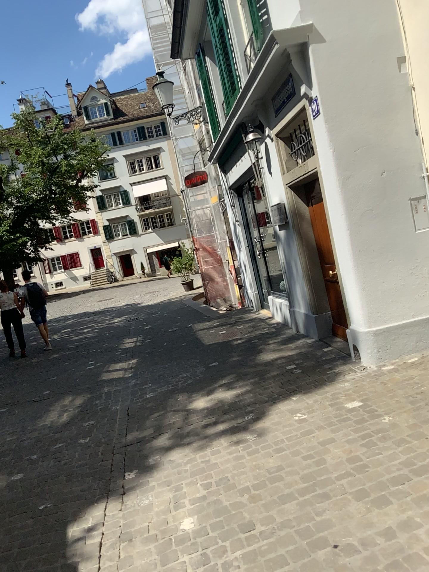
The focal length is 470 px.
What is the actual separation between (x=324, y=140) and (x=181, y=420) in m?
2.75

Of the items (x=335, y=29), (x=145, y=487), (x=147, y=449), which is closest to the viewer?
(x=145, y=487)

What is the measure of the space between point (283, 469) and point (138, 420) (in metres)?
1.98

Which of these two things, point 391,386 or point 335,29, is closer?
point 391,386

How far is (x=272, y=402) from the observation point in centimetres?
399

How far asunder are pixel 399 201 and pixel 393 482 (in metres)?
2.65

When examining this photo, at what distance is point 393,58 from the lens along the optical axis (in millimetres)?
4160

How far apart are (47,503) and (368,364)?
9.44ft

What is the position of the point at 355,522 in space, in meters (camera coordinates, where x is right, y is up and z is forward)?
(0.64, -1.10, 2.18)

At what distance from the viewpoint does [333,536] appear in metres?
2.13

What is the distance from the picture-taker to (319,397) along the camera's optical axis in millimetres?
3809

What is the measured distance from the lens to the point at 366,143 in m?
4.19

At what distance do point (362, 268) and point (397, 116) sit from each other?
1.37 m

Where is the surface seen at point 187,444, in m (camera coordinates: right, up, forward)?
(-0.21, -1.21, 3.58)

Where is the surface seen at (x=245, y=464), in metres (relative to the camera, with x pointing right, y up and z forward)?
(0.19, -1.14, 3.01)

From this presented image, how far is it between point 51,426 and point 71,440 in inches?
24.0

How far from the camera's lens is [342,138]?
418 centimetres

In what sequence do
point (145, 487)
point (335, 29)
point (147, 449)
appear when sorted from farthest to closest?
point (335, 29) > point (147, 449) > point (145, 487)

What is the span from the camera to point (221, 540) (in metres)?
2.31

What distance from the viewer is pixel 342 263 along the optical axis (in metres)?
4.34

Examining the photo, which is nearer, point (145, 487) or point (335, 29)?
point (145, 487)

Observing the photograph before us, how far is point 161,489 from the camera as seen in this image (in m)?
3.00
